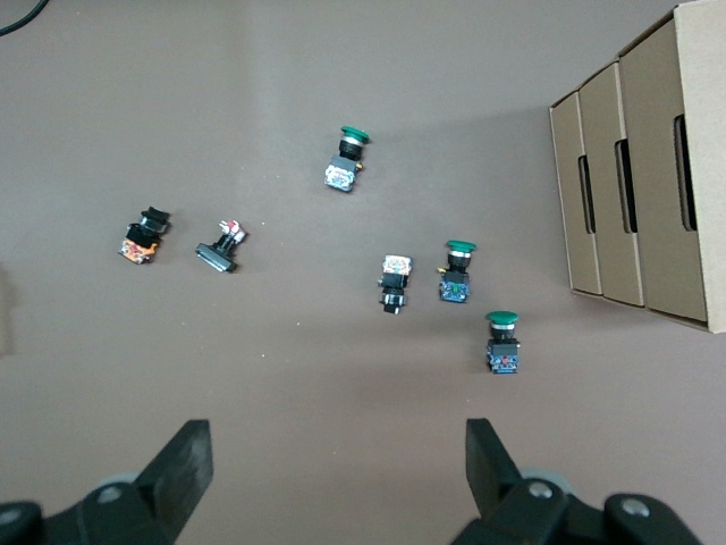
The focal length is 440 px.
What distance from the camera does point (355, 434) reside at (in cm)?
61.3

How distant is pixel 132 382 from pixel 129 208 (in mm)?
247

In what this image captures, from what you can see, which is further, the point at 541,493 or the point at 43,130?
the point at 43,130

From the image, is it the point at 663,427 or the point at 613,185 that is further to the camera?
the point at 663,427

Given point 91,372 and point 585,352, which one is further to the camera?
point 91,372

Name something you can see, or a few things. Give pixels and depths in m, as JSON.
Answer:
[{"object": "cardboard box", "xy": [647, 169], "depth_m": 0.381}]

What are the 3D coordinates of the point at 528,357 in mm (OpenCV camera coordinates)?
(219, 112, 593)

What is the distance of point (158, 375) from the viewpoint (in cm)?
62.2

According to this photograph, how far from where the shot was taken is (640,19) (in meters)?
0.553

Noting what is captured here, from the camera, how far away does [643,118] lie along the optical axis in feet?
1.236

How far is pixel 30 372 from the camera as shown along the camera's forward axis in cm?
63.2

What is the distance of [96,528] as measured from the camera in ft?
0.310

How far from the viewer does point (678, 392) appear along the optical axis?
23.08 inches

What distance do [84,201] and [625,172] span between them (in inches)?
26.41

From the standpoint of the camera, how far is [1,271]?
62.2cm

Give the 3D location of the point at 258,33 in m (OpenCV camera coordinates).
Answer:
(-0.144, -0.320, 0.579)

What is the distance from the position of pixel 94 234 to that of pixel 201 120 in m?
0.220

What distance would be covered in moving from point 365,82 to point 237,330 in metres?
0.378
